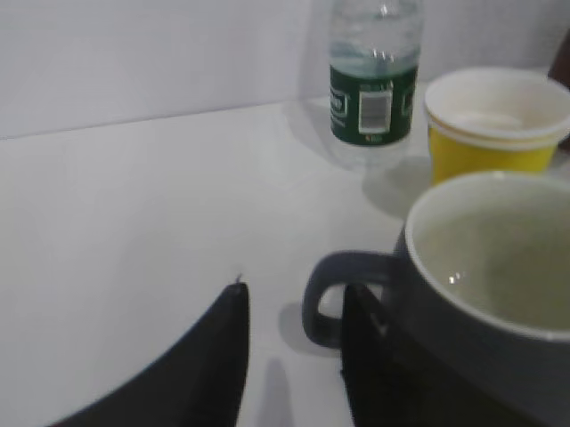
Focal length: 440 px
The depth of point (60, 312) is 0.25 m.
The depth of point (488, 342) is 0.13 m.
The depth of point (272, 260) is 0.26 m.
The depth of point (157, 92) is 0.40 m.
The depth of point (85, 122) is 0.41 m.
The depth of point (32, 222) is 0.31 m.
